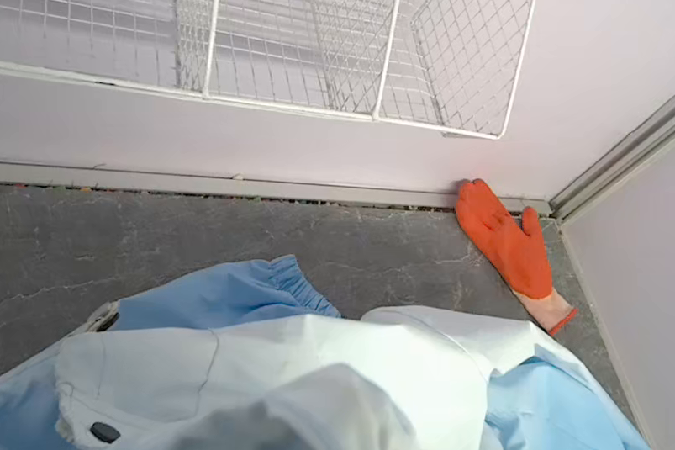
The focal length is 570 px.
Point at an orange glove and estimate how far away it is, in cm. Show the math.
Location: (513, 246)
Endpoints: (467, 182), (552, 284)
Size in pixels = sqrt((552 - 467)^2 + (284 - 182)^2) = 133 px
True size ≈ 17.3 cm
Distance from the camera = focal length * true size / size in pixels = 570 * 17.3 / 133 = 74.1 cm
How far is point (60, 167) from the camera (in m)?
0.582
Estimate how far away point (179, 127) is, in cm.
59.4
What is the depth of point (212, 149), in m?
0.631
